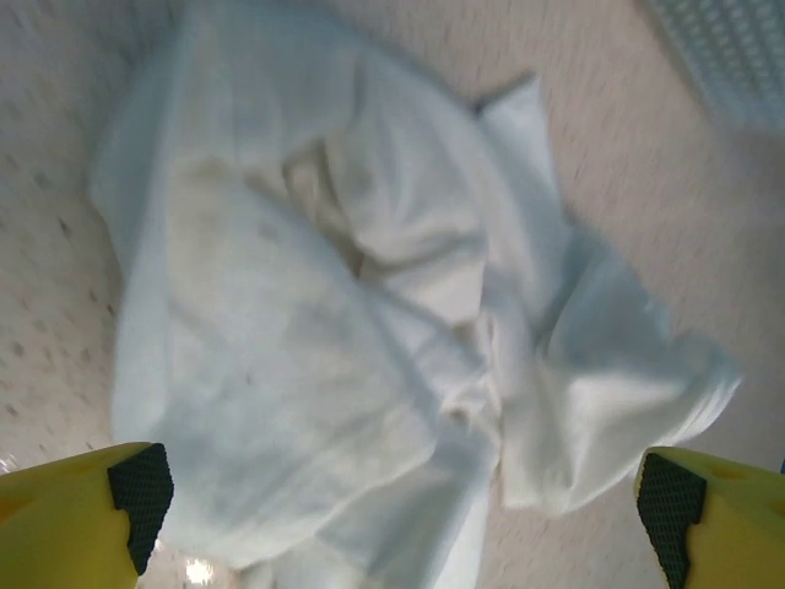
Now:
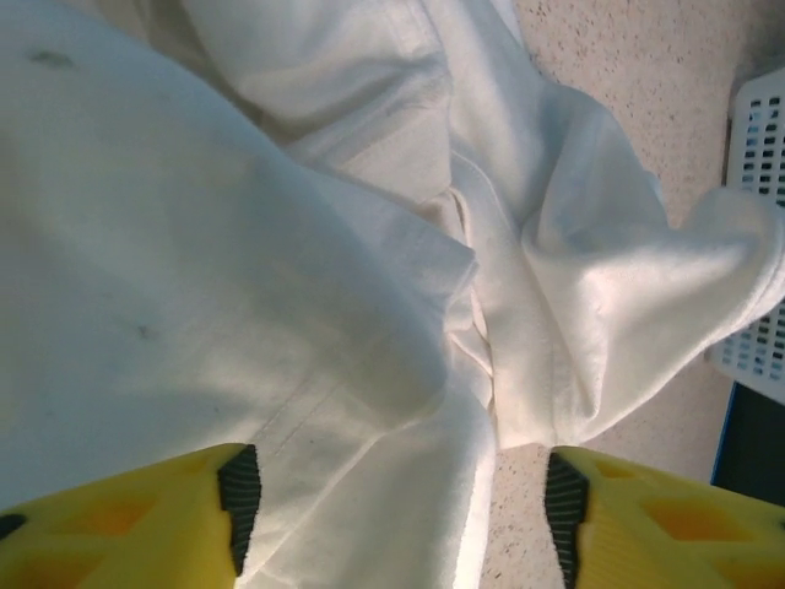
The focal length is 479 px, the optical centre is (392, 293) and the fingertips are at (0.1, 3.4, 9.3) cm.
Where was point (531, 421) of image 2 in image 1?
[527, 486]
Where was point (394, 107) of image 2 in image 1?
[450, 263]
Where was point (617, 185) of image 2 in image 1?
[620, 315]
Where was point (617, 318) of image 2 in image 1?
[596, 418]
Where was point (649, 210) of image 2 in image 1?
[643, 336]
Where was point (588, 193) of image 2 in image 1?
[591, 321]
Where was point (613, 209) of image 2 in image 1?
[611, 333]
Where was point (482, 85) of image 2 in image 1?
[518, 241]
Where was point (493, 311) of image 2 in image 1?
[508, 399]
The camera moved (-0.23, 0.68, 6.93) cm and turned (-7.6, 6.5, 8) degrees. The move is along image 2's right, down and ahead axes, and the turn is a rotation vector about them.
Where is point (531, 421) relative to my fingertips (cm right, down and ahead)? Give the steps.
In image 1: (527, 486)
Lens distortion: small
With the camera's turn undone = (527, 486) rotated by (7.6, -6.5, -8) degrees = (485, 396)
Shift in x = 485 - 531 = -46 px
Pixels from centre = 485 - 392 = 93 px
Depth = (focal length · move right - pixels from centre · move ahead) / shift = (479 · (-0.23) - 93 · 6.93) / (-46) = (-110.17 - 644.49) / (-46) = -754.66 / (-46) = 16.4 cm
Right of the camera = (x - centre x) · depth / focal length = (531 - 392) · 16.4 / 479 = 4.8 cm
Down from the camera = (y - centre y) · depth / focal length = (421 - 293) · 16.4 / 479 = 4.4 cm
Offset = (right, down, depth) - fingertips = (4.8, 4.4, 16.4) - (0.1, 3.4, 9.3) = (4.7, 1.0, 7.1) cm
Between the fingers? no
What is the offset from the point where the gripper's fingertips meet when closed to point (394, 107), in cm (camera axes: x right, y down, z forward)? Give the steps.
In image 1: (450, 263)
Lens distortion: small
With the camera's turn undone = (450, 263) rotated by (7.6, -6.5, -8) degrees = (387, 195)
Shift in y = 195 - 107 = 88 px
Pixels from centre = 195 - 293 = -98 px
Depth = (focal length · move down - pixels from centre · move ahead) / shift = (479 · 0.68 - (-98) · 6.93) / 88 = (325.72 - (-679.14)) / 88 = 1004.86 / 88 = 11.4 cm
Right of the camera = (x - centre x) · depth / focal length = (394 - 392) · 11.4 / 479 = 0.0 cm
Down from the camera = (y - centre y) · depth / focal length = (107 - 293) · 11.4 / 479 = -4.4 cm
Offset = (right, down, depth) - fingertips = (0.0, -4.4, 11.4) - (0.1, 3.4, 9.3) = (-0.1, -7.8, 2.1) cm
Between the fingers? no
